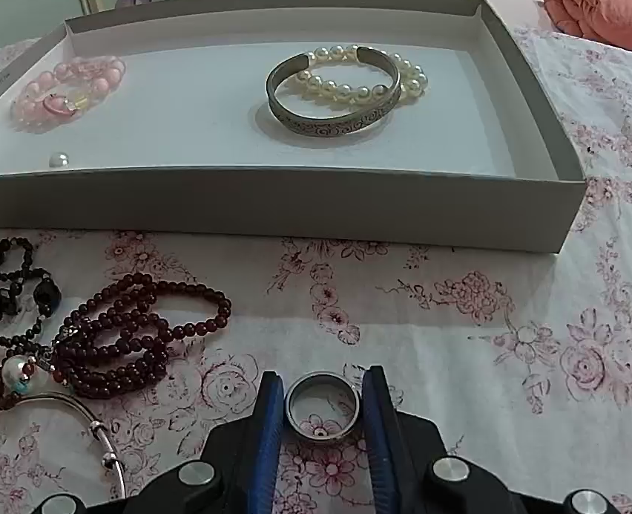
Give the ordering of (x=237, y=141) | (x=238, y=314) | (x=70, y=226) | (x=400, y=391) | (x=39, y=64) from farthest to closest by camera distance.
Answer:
(x=39, y=64), (x=237, y=141), (x=70, y=226), (x=238, y=314), (x=400, y=391)

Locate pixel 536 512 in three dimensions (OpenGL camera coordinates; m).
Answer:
(0.039, -0.045, -0.064)

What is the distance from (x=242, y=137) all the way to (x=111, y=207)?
0.075m

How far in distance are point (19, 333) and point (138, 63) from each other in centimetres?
21.4

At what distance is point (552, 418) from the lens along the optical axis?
0.379 ft

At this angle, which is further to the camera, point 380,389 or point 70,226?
point 70,226

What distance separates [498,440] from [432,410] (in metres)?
0.021

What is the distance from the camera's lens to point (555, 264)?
15.3cm

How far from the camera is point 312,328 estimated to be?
0.466 feet

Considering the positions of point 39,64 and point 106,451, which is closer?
point 106,451

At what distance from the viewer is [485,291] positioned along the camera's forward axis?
14.7 centimetres

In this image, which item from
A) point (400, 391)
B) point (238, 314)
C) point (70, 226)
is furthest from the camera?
point (70, 226)

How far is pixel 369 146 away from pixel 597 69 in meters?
0.208

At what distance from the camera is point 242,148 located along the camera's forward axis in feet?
0.672

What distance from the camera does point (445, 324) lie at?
14.0 centimetres

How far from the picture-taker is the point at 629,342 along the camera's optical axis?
0.422ft

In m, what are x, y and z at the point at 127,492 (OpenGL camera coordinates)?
(-0.053, -0.065, -0.108)

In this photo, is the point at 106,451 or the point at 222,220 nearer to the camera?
the point at 106,451

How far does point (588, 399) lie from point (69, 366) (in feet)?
0.541

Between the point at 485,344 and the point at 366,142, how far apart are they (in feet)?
0.356

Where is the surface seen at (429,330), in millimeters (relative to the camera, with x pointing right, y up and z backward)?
(35, -23, -139)

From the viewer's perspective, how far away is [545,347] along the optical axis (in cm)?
13.1

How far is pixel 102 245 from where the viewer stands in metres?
0.172
